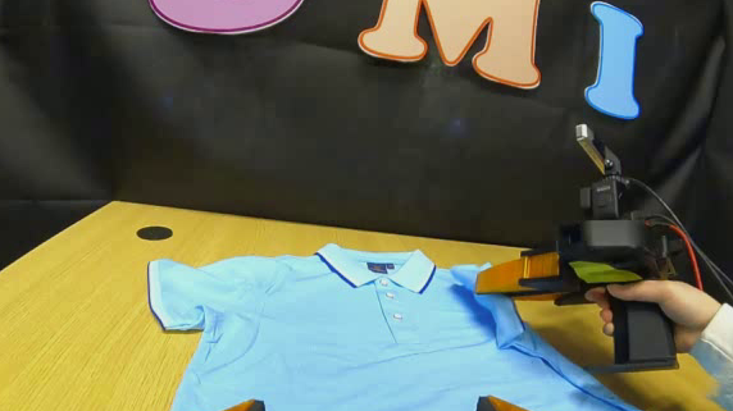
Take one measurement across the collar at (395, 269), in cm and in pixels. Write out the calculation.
Actual span ≈ 13.4 cm
Edge pixels: (327, 264), (433, 272)
Span in the image = √((433 − 327)² + (272 − 264)²) = 106 px
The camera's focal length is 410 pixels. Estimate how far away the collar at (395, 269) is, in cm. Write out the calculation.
Distance = focal length × actual span ÷ span in the image = 410 × 13.4 ÷ 106 = 51.8 cm
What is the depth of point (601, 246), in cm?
25.5
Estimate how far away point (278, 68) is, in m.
0.552
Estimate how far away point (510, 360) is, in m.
0.358
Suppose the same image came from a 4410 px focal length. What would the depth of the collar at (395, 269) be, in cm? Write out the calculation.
Distance = focal length × actual span ÷ span in the image = 4410 × 13.4 ÷ 106 = 557.5 cm
